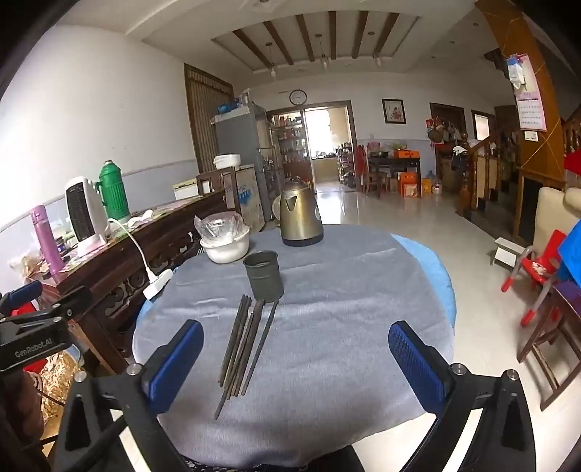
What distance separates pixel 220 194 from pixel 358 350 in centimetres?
105.2

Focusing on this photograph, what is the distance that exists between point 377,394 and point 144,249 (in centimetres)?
75.7

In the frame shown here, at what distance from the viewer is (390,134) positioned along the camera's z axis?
12.801 feet

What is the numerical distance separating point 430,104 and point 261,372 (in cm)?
551.1

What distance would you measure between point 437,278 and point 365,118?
4639 millimetres

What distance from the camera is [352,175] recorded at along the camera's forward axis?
15.595ft

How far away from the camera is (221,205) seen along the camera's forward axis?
114.1cm

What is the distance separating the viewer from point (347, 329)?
39.8 cm

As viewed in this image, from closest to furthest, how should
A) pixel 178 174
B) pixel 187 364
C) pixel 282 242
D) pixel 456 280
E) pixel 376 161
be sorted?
pixel 187 364
pixel 282 242
pixel 456 280
pixel 178 174
pixel 376 161

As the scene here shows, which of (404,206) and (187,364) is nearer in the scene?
(187,364)

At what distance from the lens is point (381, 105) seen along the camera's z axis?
3.65m

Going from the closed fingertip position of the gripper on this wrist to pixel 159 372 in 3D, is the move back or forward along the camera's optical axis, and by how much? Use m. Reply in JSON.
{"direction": "back", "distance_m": 0.063}

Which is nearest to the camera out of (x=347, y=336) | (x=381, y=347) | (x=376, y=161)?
(x=381, y=347)

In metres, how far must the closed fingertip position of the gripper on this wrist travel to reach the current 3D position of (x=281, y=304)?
0.38

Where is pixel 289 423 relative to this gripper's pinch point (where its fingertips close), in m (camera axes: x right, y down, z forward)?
(-0.008, 0.194, 0.116)

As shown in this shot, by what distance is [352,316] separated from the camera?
0.43 m

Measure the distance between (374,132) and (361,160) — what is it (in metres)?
0.72

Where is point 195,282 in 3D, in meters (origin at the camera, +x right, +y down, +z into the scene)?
(-0.308, 0.082, 0.648)

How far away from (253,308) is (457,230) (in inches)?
104.31

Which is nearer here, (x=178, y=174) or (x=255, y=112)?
(x=178, y=174)

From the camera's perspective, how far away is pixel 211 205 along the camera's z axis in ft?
3.42

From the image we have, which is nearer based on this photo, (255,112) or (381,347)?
(381,347)

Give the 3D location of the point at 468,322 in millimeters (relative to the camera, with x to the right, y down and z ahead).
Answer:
(1021, 391, 974)

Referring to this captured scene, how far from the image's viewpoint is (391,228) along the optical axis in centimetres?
248.1

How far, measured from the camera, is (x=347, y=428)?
22.7cm

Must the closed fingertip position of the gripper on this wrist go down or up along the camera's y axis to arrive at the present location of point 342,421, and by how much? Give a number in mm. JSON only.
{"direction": "down", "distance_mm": 188}

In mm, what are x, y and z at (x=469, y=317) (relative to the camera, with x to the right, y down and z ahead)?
(1061, 370, 1005)
